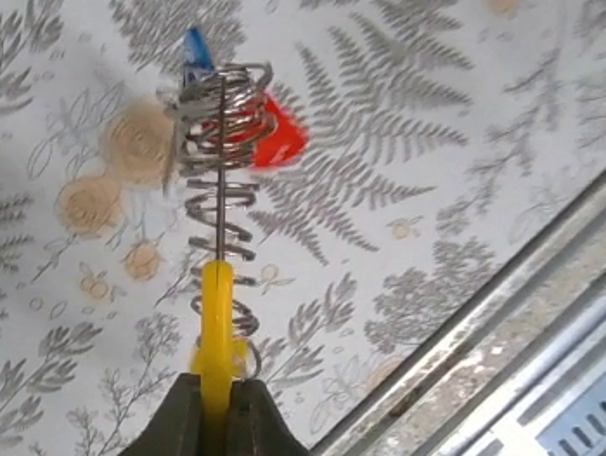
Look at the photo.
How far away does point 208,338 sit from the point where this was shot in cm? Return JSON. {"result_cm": 12.0}
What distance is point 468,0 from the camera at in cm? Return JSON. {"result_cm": 36.0}
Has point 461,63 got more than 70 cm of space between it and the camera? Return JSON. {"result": false}
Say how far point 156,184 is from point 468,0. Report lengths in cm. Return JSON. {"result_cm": 18.1}
